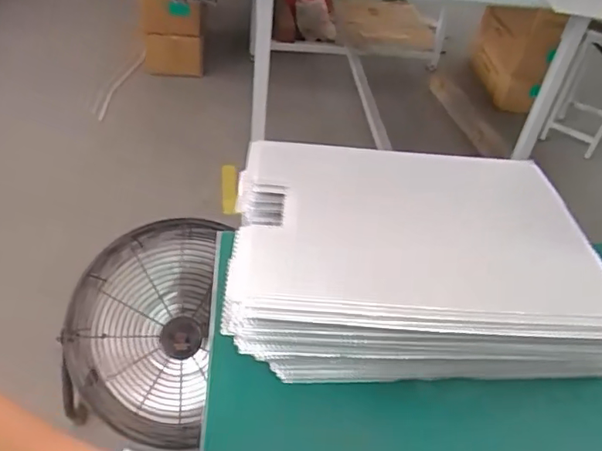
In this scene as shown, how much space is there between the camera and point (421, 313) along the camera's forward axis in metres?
0.44

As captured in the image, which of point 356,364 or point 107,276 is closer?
point 356,364

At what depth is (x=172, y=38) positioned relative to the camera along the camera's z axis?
2.24 metres

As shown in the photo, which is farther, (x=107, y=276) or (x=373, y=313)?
(x=107, y=276)

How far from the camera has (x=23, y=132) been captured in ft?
6.31

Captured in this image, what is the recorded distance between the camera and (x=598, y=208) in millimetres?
2205

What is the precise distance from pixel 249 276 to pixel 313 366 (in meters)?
0.12

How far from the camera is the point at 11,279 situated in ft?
6.38

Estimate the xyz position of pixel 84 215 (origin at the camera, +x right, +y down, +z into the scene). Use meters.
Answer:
(-0.787, -0.035, 1.960)

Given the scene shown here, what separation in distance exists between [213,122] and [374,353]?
156.2 centimetres

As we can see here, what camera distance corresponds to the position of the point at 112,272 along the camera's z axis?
3.467 ft

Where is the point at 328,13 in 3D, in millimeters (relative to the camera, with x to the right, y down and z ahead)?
(139, -1093, 2763)

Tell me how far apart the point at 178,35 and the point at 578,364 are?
83.87 inches

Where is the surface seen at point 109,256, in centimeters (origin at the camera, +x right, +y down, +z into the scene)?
(-38.0, 6.1, 106.9)

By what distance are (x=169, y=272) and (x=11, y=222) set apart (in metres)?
1.19

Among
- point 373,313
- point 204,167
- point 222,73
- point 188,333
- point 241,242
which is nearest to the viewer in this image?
point 373,313

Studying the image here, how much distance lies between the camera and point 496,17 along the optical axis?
7.044 ft

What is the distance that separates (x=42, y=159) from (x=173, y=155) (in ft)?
1.54

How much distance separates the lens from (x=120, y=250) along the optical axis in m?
1.07

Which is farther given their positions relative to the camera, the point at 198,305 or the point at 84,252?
the point at 84,252

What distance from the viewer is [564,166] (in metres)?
2.18

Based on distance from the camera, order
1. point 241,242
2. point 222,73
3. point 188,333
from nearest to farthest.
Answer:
point 241,242 < point 188,333 < point 222,73

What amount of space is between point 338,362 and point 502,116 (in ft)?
6.41
